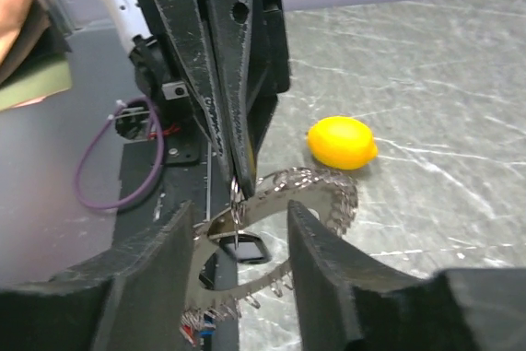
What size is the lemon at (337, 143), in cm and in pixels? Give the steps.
Physical span ~ 7.8 cm
Edge pixels: (312, 153), (371, 132)
Span in the image = sqrt((371 - 312)**2 + (153 - 132)**2) = 63 px
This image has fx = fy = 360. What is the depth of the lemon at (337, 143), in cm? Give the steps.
Distance from the camera = focal length * physical span / span in the image = 360 * 7.8 / 63 = 44.6 cm
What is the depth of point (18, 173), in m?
0.525
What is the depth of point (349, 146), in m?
0.445
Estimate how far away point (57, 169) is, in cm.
52.4
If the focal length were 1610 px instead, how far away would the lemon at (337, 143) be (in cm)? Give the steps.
Distance from the camera = focal length * physical span / span in the image = 1610 * 7.8 / 63 = 199.3 cm
